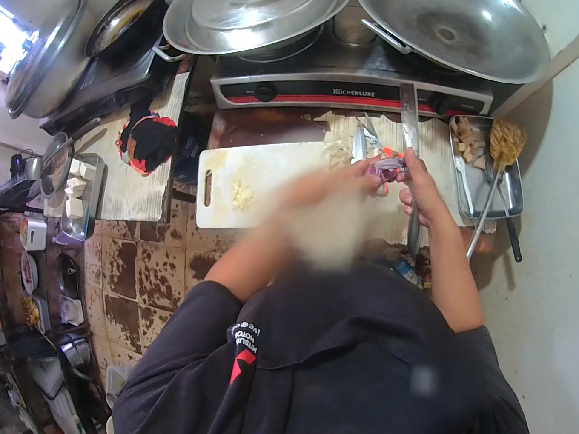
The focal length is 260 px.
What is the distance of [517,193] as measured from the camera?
475 millimetres

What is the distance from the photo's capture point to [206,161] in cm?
63.8

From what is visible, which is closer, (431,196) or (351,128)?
(431,196)

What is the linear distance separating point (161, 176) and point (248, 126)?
0.840 feet

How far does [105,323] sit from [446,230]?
7.809ft

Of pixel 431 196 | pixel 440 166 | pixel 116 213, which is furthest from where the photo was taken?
pixel 116 213

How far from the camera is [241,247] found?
36.6 centimetres

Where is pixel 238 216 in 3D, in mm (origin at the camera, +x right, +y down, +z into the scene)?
(-121, 0, 617)

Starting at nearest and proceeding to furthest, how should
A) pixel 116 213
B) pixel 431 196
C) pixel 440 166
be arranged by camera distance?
pixel 431 196
pixel 440 166
pixel 116 213

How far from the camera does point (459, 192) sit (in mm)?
521

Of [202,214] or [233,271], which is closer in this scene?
[233,271]

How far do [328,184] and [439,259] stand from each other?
203 millimetres

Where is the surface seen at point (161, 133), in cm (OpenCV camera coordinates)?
(-33.4, -21.1, 59.7)

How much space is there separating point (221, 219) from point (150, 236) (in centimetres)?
119.6

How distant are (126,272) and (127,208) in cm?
129.2

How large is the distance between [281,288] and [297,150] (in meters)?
0.389

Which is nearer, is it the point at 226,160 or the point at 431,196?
the point at 431,196

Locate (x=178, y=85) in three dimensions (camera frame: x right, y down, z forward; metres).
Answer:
(-0.321, -0.366, 0.624)

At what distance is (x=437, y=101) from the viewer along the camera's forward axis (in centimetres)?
51.1

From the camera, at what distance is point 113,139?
654 millimetres

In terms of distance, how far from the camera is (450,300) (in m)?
0.322

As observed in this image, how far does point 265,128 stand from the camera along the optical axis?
2.067 feet

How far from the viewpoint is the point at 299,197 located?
14.83 inches
